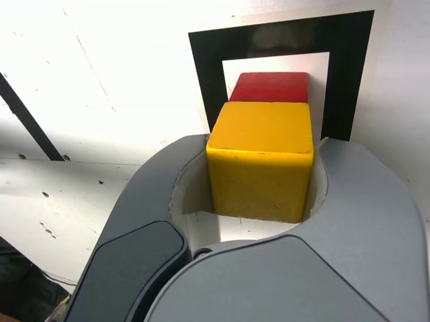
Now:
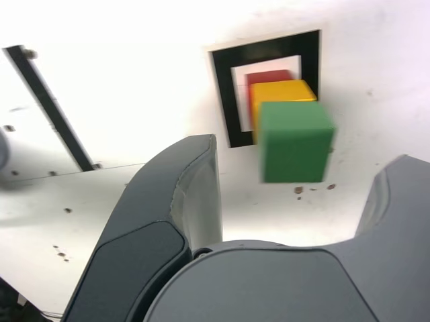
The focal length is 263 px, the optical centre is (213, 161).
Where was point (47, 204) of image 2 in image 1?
[24, 185]
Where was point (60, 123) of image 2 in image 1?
[16, 105]
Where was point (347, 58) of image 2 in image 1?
[413, 65]
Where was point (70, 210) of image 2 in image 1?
[48, 195]
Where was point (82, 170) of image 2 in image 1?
[51, 159]
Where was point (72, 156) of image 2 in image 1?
[38, 143]
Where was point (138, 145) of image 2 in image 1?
[107, 143]
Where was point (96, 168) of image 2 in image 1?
[64, 159]
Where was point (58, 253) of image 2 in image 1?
[46, 230]
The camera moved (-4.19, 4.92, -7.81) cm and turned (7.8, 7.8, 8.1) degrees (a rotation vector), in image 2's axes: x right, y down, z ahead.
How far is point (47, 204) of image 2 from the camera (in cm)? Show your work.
In image 1: (24, 185)
Lens distortion: small
Without the rotation = (24, 185) rotated by (-7.8, -7.8, -8.1) degrees = (-35, 261)
Shift in x = -35 - 47 = -82 px
Pixels from centre = -35 - 213 = -248 px
Depth = (focal length × move right - pixels from centre × move ahead) / shift = (263 × (-4.19) - (-248) × (-7.81)) / (-82) = (-1101.97 - 1936.88) / (-82) = -3038.85 / (-82) = 37.1 cm
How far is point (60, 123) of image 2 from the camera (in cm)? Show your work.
In image 1: (16, 105)
Lens distortion: small
Without the rotation = (16, 105) rotated by (-7.8, -7.8, -8.1) degrees = (-48, 171)
Shift in x = -48 - 60 = -108 px
Pixels from centre = -48 - 213 = -261 px
Depth = (focal length × move right - pixels from centre × move ahead) / shift = (263 × (-4.19) - (-261) × (-7.81)) / (-108) = (-1101.97 - 2038.41) / (-108) = -3140.38 / (-108) = 29.1 cm
